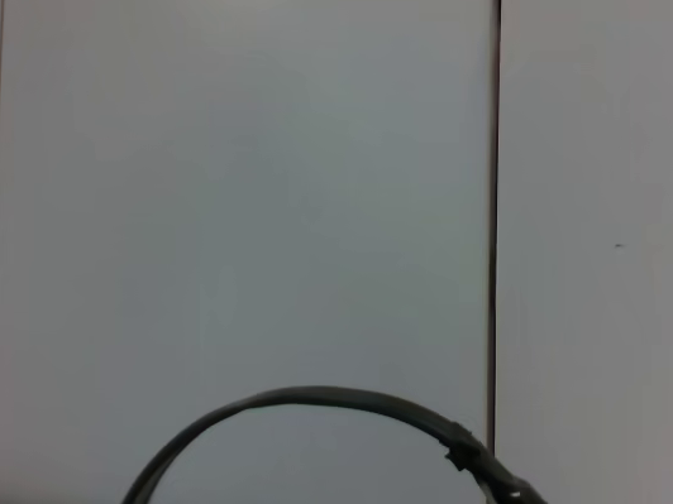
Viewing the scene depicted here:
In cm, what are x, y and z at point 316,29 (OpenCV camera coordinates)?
(-1.4, -15.7, 54.1)

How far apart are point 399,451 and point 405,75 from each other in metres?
0.252

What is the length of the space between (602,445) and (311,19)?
342 mm

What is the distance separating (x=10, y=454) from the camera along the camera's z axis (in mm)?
605

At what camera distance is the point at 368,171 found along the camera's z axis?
1.717ft

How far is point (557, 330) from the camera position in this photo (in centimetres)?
47.8

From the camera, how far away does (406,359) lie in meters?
0.508

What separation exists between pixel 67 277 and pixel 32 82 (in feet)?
0.522

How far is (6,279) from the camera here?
0.614 m

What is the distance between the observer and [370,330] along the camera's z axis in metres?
0.517

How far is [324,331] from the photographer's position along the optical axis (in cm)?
52.8

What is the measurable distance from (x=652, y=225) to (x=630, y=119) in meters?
0.067

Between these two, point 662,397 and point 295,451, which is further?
point 295,451

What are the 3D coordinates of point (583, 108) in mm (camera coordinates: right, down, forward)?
(155, -90, 479)

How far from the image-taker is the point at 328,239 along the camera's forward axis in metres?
0.530

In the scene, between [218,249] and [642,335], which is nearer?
[642,335]

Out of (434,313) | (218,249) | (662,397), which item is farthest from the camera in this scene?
(218,249)

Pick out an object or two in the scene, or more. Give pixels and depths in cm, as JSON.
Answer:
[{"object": "narrow vertical joint", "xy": [493, 195], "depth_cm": 49.6}]
